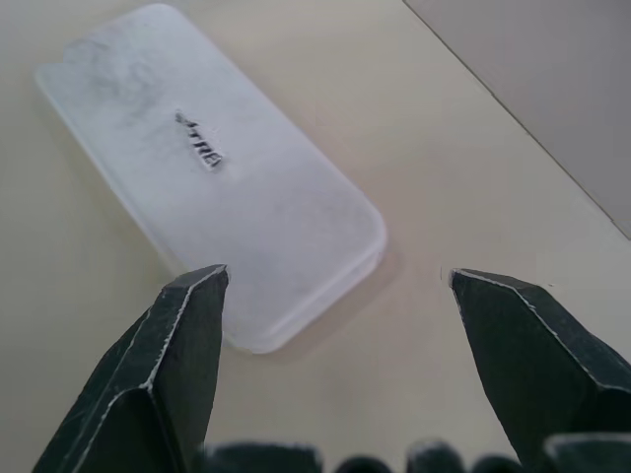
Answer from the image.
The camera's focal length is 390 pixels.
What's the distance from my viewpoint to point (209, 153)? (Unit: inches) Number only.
7.8
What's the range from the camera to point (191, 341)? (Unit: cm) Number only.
7.1
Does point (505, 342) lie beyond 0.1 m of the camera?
no
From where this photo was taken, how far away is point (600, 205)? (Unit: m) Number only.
0.221
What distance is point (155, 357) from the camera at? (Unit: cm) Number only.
6.0
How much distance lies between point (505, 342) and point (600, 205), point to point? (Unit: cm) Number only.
19.6
